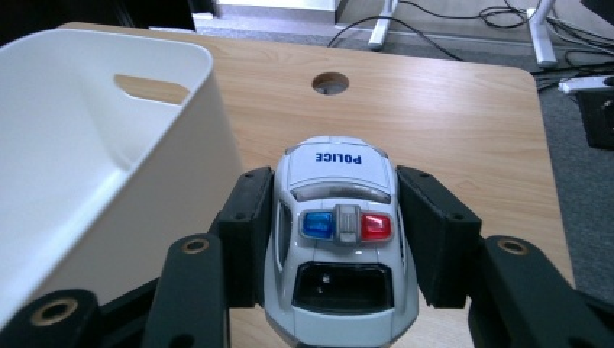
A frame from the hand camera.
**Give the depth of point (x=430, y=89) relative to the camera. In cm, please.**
Maybe 39.9 cm.

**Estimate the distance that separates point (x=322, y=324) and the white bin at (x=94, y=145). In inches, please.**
Looks like 13.2 in.

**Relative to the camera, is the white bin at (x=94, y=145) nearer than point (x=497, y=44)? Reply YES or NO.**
YES

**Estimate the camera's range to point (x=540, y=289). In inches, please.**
I'd say 2.1 in.

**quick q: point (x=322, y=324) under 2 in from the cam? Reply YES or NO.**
NO

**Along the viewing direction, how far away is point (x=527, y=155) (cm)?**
Looks like 32.4 cm.

